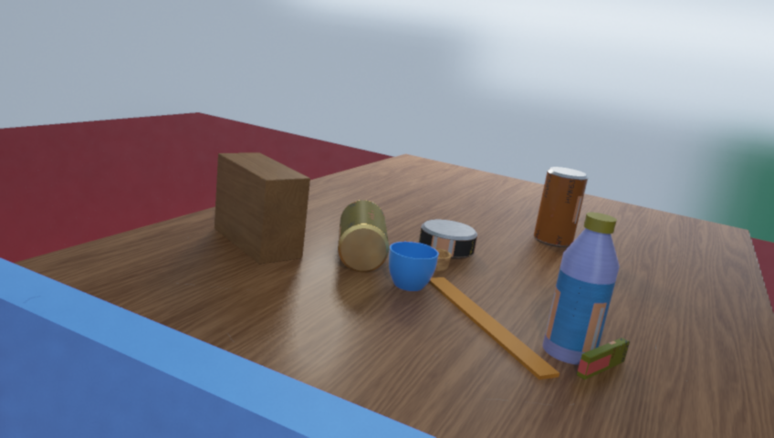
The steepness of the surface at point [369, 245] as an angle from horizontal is 90°.
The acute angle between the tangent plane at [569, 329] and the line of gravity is 0°.
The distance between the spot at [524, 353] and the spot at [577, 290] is 9 centimeters.
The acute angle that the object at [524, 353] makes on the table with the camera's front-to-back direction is 26°.
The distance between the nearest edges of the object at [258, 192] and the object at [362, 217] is 4 centimeters.
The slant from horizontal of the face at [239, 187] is 90°.
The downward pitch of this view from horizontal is 17°.
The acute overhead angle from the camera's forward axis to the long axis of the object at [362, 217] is 5°.
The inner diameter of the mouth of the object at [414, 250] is 6 centimeters.
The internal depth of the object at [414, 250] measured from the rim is 5 centimeters.
